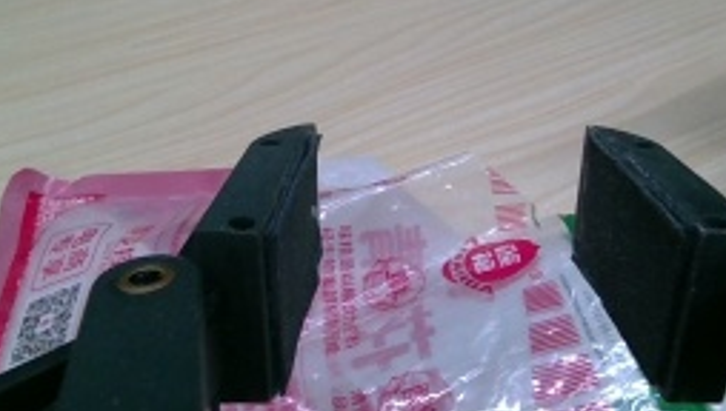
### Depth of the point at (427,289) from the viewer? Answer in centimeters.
18.9

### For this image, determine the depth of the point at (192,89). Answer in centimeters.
32.0

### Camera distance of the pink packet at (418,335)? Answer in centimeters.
17.8

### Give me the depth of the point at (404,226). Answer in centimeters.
20.5

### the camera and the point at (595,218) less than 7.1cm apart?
No

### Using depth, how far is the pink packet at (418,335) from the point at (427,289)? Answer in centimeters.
1.6

